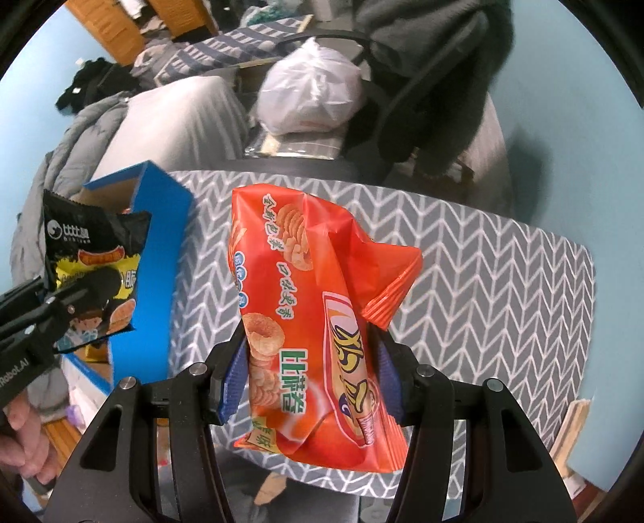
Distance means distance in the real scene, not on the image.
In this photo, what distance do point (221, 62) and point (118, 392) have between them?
169.2cm

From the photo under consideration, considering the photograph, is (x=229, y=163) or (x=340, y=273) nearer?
(x=340, y=273)

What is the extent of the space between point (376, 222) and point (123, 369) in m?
0.359

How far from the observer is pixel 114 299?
114 millimetres

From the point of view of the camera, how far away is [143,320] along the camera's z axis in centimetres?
25.9

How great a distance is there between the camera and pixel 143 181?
246 mm

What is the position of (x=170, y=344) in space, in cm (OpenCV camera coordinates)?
(-20.7, 12.3, 30.8)

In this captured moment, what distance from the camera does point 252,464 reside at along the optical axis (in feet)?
0.804

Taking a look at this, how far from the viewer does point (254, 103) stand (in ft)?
4.390

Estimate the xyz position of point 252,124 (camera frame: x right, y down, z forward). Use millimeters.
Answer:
(-344, -789, 1257)

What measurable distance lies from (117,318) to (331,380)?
0.444ft

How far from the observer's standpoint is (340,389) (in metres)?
0.094

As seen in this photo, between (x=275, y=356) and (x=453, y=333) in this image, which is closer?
(x=275, y=356)

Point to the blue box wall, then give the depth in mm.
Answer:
(153,258), 280 mm

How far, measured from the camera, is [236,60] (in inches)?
42.32

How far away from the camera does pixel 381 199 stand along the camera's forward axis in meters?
0.292

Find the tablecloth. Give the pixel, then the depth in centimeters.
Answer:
(483, 274), 24.5 centimeters

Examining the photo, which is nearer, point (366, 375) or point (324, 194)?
point (366, 375)

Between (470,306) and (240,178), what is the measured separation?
0.353 meters

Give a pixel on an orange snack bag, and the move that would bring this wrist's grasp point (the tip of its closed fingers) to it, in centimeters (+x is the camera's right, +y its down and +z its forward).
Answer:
(318, 322), offset (0.2, -1.1, -3.0)
